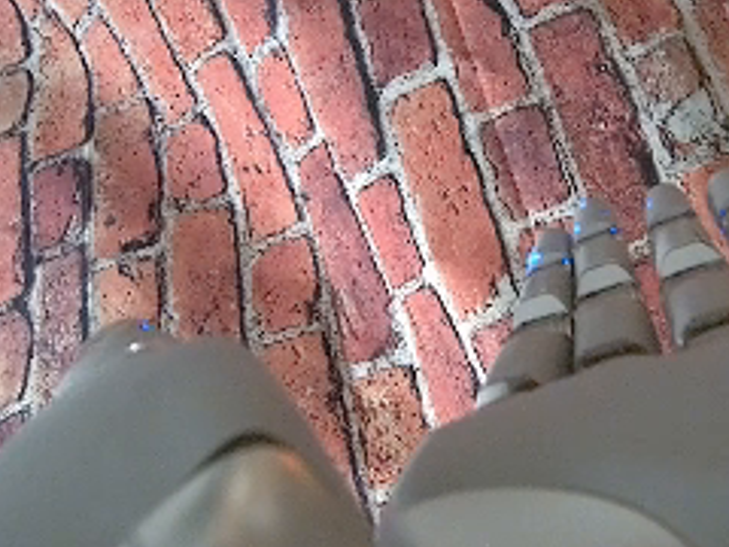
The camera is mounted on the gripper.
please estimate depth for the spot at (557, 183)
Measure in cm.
The depth is 52 centimetres.
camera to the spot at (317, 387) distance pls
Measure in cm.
I'd say 62 centimetres.
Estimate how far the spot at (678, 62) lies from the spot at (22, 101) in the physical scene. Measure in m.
It comes to 0.72 metres.
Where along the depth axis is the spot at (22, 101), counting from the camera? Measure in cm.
The depth is 84 centimetres.
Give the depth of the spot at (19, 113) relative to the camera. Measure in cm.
83 centimetres.
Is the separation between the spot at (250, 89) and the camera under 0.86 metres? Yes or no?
Yes
